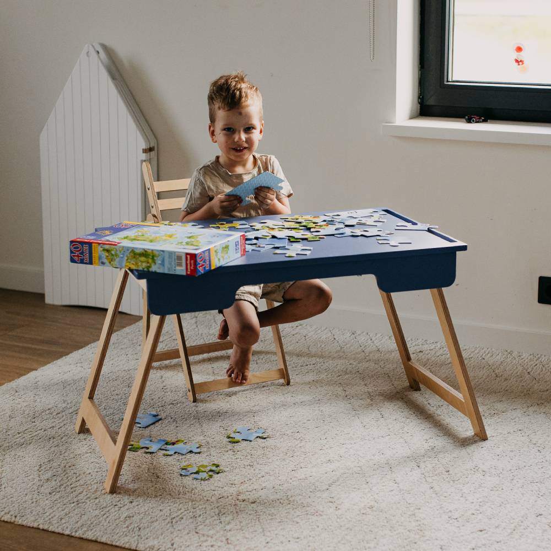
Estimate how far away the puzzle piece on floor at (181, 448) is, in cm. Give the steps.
Edge pixels: (161, 448), (201, 447)
Actual size ≈ 11.6 cm
Size in pixels = √((201 − 161)² + (448 − 447)²) = 40 px
Focal length ≈ 790 px
Distance = focal length × actual size ÷ size in pixels = 790 × 11.6 ÷ 40 = 229.1 cm
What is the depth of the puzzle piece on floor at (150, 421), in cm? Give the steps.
Edge pixels: (135, 421), (161, 418)
Actual size ≈ 8.3 cm
Size in pixels = √((161 − 135)² + (421 − 418)²) = 26 px
Distance = focal length × actual size ÷ size in pixels = 790 × 8.3 ÷ 26 = 252.2 cm
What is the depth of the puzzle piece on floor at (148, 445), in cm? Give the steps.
Edge pixels: (129, 443), (164, 446)
Actual size ≈ 10.1 cm
Size in pixels = √((164 − 129)² + (446 − 443)²) = 35 px
Distance = focal length × actual size ÷ size in pixels = 790 × 10.1 ÷ 35 = 228.0 cm
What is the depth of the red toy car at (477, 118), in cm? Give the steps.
Edge pixels: (464, 119), (487, 119)
Actual size ≈ 9.2 cm
Size in pixels = 487 − 464 = 23 px
Distance = focal length × actual size ÷ size in pixels = 790 × 9.2 ÷ 23 = 316.0 cm
